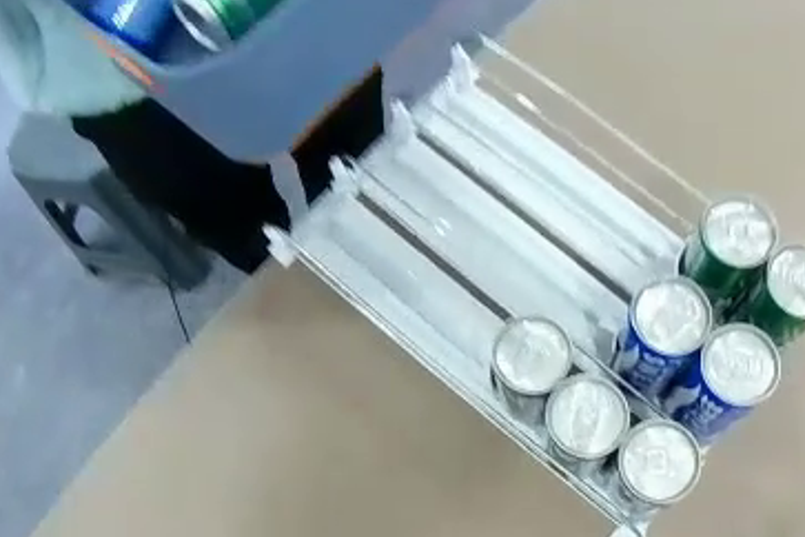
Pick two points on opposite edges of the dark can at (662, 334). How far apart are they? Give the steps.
True size: about 4.7 cm
Endpoints: (631, 307), (688, 357)
Size in the image = sqrt((688 - 631)^2 + (357 - 307)^2) = 76 px
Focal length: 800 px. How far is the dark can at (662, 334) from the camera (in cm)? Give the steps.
Distance = focal length * true size / size in the image = 800 * 4.7 / 76 = 49.5 cm
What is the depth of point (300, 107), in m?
0.449
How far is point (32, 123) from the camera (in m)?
1.240
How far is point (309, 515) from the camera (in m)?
0.599
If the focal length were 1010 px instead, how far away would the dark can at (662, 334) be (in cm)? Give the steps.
Distance = focal length * true size / size in the image = 1010 * 4.7 / 76 = 62.5 cm
